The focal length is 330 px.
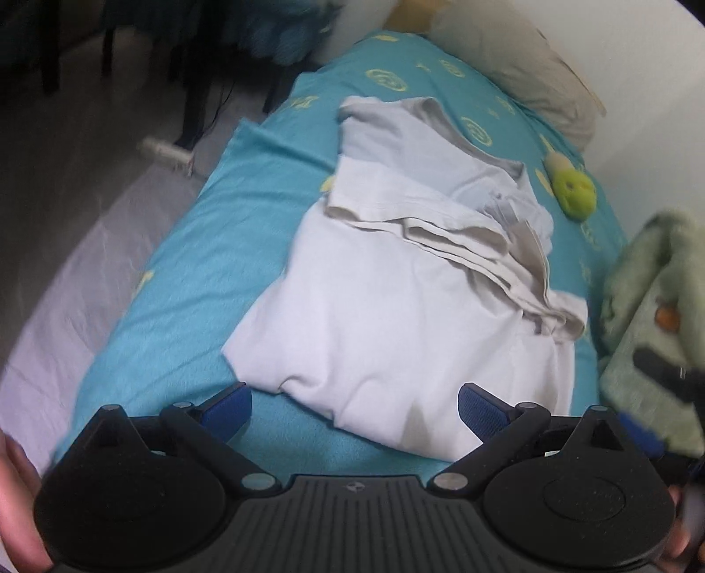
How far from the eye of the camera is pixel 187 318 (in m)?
0.197

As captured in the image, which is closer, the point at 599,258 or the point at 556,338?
the point at 556,338

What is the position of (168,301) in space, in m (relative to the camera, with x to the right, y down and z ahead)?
(-0.128, -0.005, 0.199)

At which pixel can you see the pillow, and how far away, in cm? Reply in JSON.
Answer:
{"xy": [520, 62], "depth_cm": 74.1}

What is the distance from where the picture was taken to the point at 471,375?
24.8 cm

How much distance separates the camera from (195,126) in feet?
2.352

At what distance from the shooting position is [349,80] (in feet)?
1.434

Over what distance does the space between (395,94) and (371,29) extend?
2.756ft

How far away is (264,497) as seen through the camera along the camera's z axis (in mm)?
56

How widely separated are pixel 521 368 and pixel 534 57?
3.524 ft

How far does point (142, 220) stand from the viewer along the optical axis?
2.062 feet

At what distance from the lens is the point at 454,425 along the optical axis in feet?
0.723

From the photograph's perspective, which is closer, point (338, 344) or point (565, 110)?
point (338, 344)

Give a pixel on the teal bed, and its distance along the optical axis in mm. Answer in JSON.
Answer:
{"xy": [176, 300], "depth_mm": 201}

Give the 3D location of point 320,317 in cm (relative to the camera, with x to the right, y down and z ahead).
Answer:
(-2.3, 0.6, 21.4)

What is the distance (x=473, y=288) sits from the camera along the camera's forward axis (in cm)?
28.7

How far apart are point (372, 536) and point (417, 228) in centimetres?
25.2

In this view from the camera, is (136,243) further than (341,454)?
Yes

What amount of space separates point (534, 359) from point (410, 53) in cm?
76.1

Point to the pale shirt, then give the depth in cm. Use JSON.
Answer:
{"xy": [397, 318], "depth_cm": 23.7}
